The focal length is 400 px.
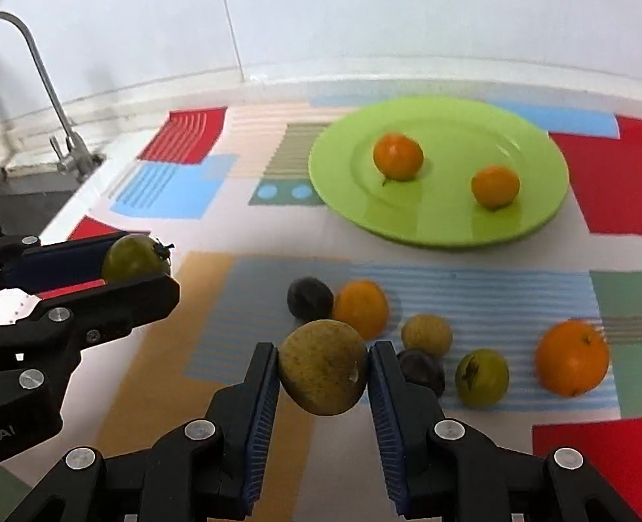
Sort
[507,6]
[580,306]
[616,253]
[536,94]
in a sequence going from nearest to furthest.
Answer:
[580,306]
[616,253]
[507,6]
[536,94]

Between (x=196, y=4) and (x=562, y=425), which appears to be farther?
(x=196, y=4)

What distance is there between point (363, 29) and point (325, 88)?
7.8 centimetres

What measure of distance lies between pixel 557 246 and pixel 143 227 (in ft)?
1.106

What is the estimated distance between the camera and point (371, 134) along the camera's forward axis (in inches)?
14.27

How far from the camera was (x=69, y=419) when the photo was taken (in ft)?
0.679

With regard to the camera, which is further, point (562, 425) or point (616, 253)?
point (616, 253)

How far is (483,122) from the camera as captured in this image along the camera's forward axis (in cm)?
35.2

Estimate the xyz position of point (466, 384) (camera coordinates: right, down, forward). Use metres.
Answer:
(0.069, 0.060, 0.179)

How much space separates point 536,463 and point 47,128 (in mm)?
719

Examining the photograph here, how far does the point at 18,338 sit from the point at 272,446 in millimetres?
140

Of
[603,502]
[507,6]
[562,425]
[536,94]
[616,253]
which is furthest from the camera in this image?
[536,94]

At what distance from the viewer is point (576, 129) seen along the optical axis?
341 mm

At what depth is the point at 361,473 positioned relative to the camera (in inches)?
6.85

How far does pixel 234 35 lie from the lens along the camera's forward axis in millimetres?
394

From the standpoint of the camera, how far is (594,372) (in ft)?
0.525

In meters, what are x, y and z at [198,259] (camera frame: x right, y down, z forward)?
(-0.092, -0.001, 0.294)

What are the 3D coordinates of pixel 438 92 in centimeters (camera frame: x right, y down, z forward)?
(12.4, -17.5, 38.4)

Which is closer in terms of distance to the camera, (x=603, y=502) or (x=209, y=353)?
(x=603, y=502)

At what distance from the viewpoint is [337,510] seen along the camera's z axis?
0.163 m

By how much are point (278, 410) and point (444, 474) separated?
148mm

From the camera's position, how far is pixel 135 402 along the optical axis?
0.215 metres

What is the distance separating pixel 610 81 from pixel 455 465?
0.454 m
